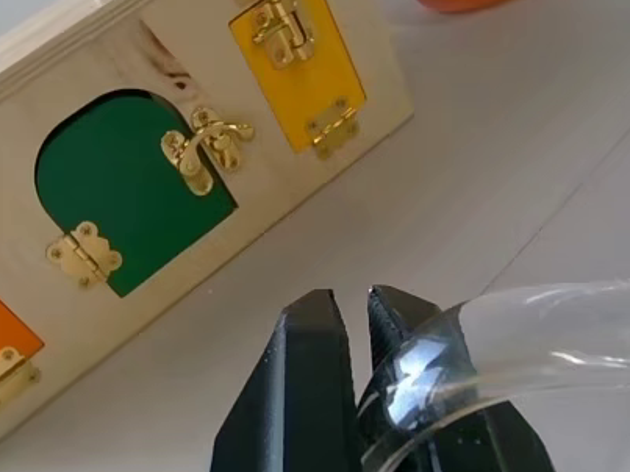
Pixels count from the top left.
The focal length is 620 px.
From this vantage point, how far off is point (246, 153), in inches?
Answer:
about 11.2 in
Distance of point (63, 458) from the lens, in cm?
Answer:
about 24.2 cm
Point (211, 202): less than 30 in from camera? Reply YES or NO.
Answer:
YES
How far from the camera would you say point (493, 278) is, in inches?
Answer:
about 8.8 in
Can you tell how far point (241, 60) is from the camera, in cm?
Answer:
about 27.0 cm
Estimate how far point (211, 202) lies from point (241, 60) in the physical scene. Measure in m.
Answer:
about 0.064 m
